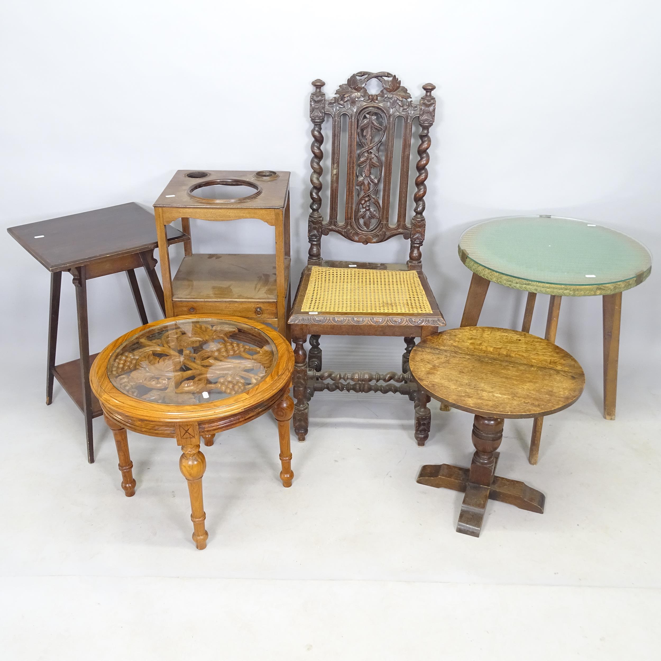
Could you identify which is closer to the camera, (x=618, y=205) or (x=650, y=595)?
(x=650, y=595)

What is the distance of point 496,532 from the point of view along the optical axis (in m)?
2.21

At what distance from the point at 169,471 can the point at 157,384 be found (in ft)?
2.02

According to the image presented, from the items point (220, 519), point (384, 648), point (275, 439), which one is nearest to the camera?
point (384, 648)

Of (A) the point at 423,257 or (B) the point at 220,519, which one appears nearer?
(B) the point at 220,519

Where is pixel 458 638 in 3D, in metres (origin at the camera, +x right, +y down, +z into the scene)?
(0.38, 0.92, 1.83)

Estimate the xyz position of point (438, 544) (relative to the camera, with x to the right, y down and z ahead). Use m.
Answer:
(0.38, 0.75, 2.15)

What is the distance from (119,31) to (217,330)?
134 cm

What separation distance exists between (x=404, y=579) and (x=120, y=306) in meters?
2.00

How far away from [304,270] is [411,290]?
1.61 feet

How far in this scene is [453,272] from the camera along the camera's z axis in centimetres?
303

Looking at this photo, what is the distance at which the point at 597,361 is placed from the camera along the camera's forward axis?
3.21 m

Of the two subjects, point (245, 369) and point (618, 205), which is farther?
point (618, 205)

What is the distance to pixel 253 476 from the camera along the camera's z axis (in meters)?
2.47

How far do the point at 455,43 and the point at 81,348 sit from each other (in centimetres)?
195

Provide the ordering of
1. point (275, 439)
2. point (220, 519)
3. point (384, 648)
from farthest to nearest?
point (275, 439) > point (220, 519) > point (384, 648)

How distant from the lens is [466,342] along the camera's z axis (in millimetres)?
2348

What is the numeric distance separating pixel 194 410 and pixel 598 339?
2251mm

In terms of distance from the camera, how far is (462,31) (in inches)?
98.7

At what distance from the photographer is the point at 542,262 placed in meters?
2.35

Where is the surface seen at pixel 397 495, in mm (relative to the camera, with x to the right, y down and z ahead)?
(259, 640, 2371)

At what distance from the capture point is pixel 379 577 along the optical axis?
6.64 feet

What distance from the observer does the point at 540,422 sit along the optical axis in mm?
2479
